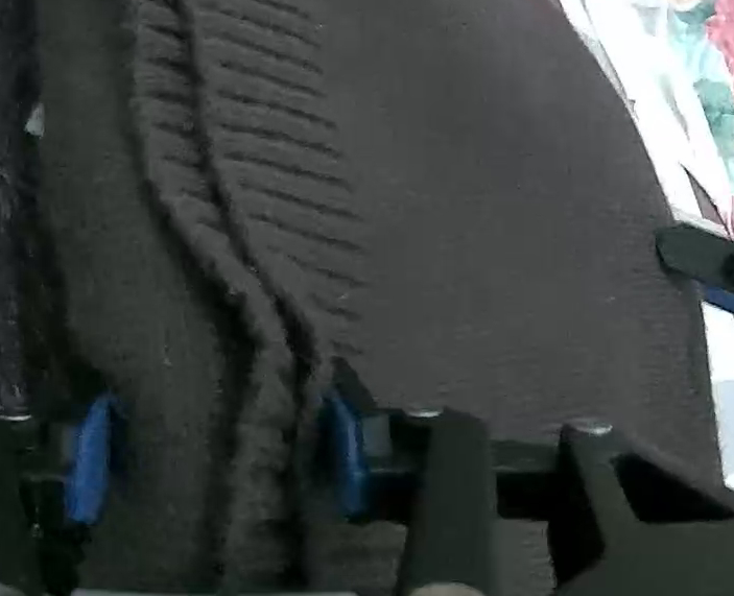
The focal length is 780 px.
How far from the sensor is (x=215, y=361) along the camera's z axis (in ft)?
0.430

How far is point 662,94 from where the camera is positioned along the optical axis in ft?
1.907

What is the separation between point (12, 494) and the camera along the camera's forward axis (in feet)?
0.253

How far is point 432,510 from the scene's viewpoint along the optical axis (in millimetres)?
82

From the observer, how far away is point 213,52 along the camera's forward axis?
15.2cm

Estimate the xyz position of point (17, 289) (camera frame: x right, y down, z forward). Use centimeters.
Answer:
(-7.8, -0.1, 16.4)

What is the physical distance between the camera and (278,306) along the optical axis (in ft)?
0.448

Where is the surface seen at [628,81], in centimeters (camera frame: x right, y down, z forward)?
(19.7, -15.1, 53.9)

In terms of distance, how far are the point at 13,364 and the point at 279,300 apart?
2.58 inches

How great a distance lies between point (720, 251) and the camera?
249mm

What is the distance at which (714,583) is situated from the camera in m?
0.069

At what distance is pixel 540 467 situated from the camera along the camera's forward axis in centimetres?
10.0

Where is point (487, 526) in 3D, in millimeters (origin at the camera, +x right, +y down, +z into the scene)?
(13, 24, 80)
